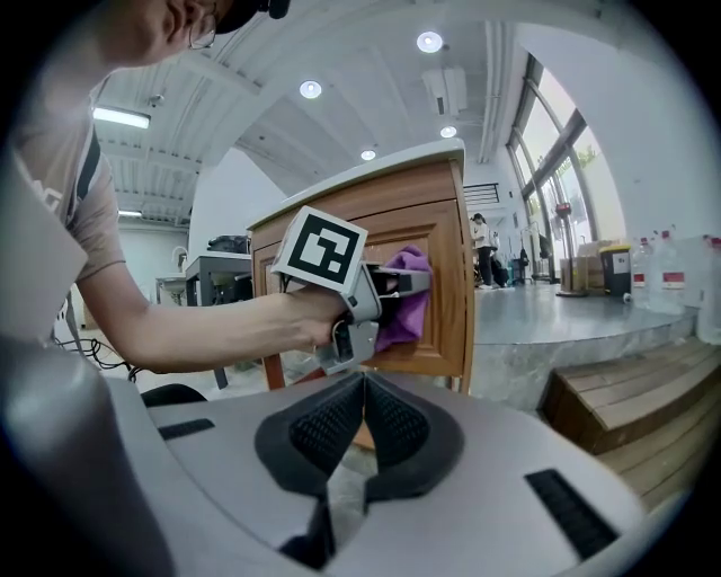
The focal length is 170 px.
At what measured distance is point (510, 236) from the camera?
4.090 meters

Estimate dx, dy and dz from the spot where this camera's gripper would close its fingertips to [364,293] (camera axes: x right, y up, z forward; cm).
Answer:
(0.7, 5.0, 5.0)

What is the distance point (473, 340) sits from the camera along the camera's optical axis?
0.231m

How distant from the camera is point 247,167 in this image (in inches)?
119.74

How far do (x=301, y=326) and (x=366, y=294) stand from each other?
0.236ft

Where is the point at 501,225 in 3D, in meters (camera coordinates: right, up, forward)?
(4.544, 2.144, 4.545)

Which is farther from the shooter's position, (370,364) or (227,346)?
(370,364)

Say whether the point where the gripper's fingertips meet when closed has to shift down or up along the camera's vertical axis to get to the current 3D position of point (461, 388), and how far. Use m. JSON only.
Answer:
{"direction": "down", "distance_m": 0.111}

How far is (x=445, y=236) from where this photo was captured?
24.2cm

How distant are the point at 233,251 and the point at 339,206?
2.466 metres

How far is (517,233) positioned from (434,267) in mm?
5712

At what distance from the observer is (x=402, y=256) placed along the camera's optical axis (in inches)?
10.09

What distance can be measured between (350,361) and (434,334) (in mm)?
155

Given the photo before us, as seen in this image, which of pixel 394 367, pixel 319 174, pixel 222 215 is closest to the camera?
pixel 394 367

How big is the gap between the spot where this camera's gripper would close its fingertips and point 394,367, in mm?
216

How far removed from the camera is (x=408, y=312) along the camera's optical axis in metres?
0.235

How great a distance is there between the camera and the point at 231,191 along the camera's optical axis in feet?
9.103

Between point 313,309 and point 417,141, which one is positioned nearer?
point 313,309

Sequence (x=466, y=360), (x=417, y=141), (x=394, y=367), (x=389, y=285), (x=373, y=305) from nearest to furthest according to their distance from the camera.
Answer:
1. (x=373, y=305)
2. (x=389, y=285)
3. (x=466, y=360)
4. (x=394, y=367)
5. (x=417, y=141)

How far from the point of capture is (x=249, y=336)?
15.1 cm

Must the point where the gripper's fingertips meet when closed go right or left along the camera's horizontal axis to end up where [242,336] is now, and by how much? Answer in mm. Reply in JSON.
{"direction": "left", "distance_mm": 119}

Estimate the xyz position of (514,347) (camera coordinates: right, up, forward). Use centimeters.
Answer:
(55.3, -21.2, 49.2)

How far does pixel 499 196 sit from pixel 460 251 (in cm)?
682.4

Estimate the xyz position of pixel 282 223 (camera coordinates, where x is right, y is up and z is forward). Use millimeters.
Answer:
(-218, 176, 406)

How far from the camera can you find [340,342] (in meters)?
0.179

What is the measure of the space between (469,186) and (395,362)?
705.3 centimetres

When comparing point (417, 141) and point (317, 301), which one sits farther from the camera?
point (417, 141)
